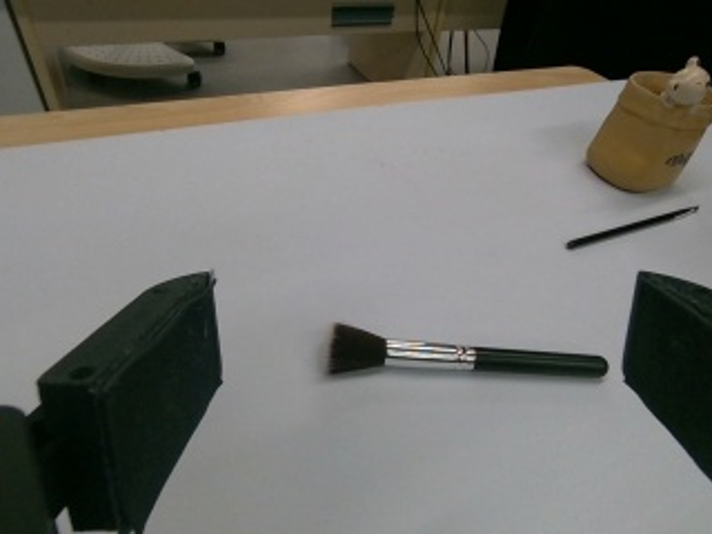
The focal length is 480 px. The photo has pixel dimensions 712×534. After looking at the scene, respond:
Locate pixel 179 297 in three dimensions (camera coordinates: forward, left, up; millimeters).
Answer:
(84, 30, -5)

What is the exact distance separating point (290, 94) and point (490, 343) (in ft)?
1.196

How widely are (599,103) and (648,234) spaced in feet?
0.821

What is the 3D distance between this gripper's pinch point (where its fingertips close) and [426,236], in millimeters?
219

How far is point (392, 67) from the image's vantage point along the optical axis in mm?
1864

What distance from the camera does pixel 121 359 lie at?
66 mm

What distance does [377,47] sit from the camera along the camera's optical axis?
1928 millimetres

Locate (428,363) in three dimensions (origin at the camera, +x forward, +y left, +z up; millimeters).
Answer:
(245, -37, -49)

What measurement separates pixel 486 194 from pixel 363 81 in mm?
1826

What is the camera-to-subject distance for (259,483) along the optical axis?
0.197 m

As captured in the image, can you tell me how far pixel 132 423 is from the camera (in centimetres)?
6.7

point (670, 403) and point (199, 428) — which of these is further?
point (199, 428)

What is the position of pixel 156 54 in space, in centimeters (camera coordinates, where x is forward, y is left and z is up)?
(173.5, 70.8, 75.7)

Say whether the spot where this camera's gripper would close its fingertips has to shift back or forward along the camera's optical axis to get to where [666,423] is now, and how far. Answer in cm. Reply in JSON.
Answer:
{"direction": "back", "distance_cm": 2.9}

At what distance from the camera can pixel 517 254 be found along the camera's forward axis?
32.2 centimetres

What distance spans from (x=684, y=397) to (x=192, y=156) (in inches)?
14.12

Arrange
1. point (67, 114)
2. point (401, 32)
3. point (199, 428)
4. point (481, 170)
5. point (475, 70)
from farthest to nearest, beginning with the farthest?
point (475, 70)
point (401, 32)
point (67, 114)
point (481, 170)
point (199, 428)

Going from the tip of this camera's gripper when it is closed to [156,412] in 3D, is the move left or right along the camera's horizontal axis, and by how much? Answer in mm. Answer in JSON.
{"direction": "left", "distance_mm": 43}

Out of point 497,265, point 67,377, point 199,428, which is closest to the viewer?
point 67,377

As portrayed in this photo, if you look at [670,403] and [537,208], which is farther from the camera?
[537,208]

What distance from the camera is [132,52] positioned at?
5.656 ft

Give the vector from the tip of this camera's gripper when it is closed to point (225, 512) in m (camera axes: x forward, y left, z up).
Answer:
(0.075, 0.064, -0.088)

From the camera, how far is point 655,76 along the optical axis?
15.62 inches

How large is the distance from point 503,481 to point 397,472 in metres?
0.047

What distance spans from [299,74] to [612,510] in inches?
81.20

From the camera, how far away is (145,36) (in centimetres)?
129.3
